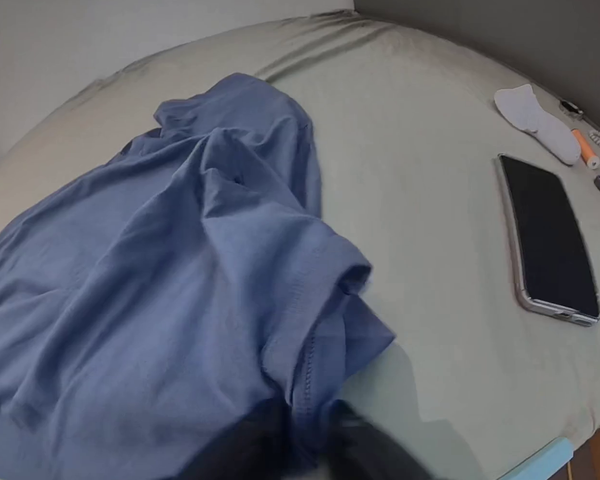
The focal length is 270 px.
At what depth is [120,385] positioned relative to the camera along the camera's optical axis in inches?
4.63

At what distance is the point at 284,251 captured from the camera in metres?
0.140

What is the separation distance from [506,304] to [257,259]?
0.474 feet

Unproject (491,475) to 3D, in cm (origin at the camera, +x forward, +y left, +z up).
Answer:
(7.2, -9.0, -10.5)

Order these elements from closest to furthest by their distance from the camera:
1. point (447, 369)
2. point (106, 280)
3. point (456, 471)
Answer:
point (456, 471), point (447, 369), point (106, 280)

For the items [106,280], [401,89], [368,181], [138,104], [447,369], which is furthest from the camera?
[138,104]

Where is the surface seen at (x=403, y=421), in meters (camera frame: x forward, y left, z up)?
(0.099, -0.047, -0.081)

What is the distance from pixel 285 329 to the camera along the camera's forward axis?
11.5 centimetres

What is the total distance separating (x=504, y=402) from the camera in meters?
0.094

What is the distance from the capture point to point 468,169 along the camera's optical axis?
203mm

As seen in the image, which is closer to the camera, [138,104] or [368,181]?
[368,181]

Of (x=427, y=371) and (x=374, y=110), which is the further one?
(x=374, y=110)

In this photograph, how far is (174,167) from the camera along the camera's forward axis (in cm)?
23.7

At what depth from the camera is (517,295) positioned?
0.128m

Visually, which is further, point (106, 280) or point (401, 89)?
point (401, 89)

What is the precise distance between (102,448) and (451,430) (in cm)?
18.8

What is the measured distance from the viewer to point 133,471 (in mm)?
91

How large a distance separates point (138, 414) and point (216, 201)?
0.137m

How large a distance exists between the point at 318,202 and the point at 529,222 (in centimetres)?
15.8

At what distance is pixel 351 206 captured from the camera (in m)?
0.186

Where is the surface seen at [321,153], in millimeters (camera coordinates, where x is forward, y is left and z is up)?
(230, -18, 75)

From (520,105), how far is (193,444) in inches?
17.39

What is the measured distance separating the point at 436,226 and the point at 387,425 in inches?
4.98
